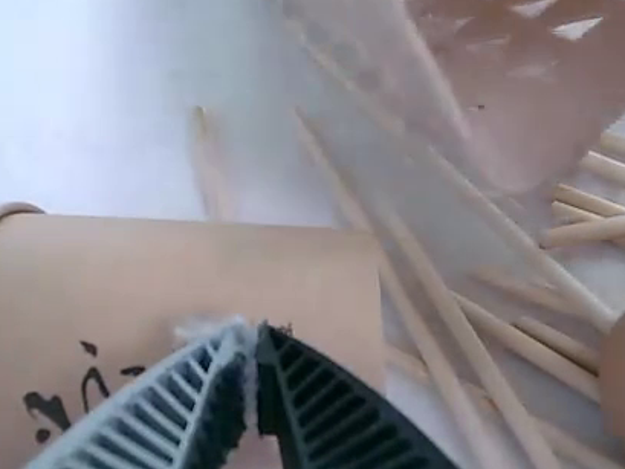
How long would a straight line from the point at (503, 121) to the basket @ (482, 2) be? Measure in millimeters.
39 mm

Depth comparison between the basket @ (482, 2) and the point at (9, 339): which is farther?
the basket @ (482, 2)

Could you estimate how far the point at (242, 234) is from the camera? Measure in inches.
5.3 in

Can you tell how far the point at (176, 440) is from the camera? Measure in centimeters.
10.0 cm

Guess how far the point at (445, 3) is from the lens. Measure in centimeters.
20.0 cm

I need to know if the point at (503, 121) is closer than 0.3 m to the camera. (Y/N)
Y

